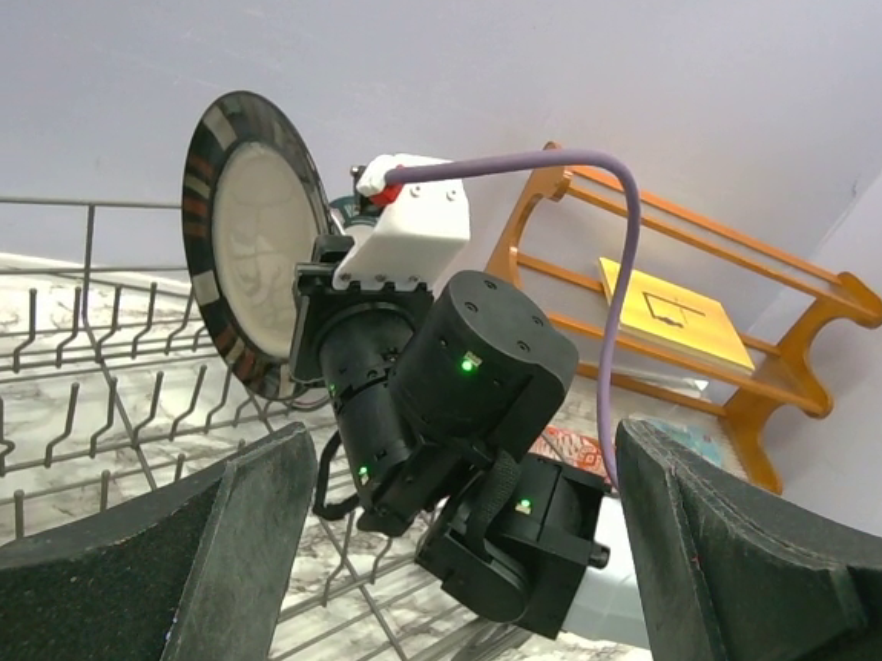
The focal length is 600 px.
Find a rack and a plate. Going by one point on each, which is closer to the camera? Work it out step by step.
Rack: at (786, 381), depth ≈ 88.9 cm
Plate: at (253, 201), depth ≈ 45.2 cm
Compare the depths: 45.2 < 88.9
Closer to the camera: plate
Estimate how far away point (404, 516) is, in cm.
29.9
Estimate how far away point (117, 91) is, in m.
0.572
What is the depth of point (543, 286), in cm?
79.8
